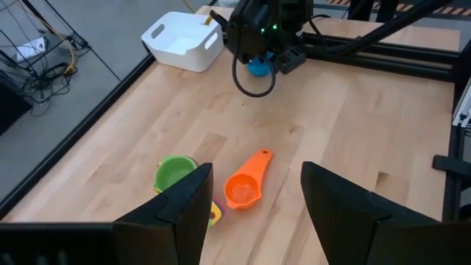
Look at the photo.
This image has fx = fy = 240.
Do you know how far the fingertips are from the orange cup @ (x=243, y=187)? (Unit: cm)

Roughly 32cm.

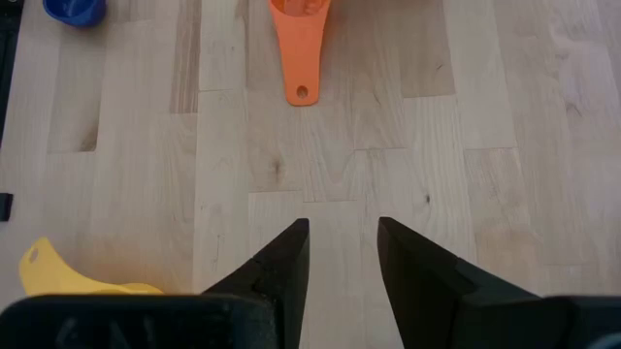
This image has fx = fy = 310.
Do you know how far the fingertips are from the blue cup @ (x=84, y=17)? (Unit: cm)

Roughly 32cm.

